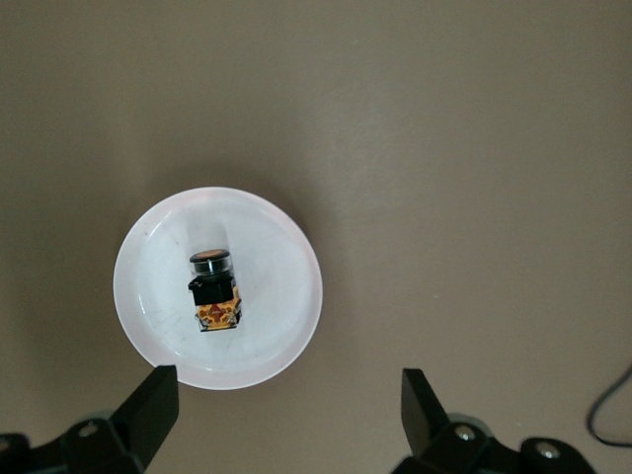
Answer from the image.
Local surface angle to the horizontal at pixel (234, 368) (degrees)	21 degrees
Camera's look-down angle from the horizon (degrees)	83 degrees
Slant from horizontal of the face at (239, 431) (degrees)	0 degrees
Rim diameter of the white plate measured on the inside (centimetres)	17.6 cm
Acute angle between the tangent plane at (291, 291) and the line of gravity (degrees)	83 degrees
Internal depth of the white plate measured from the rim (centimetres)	1.3 cm
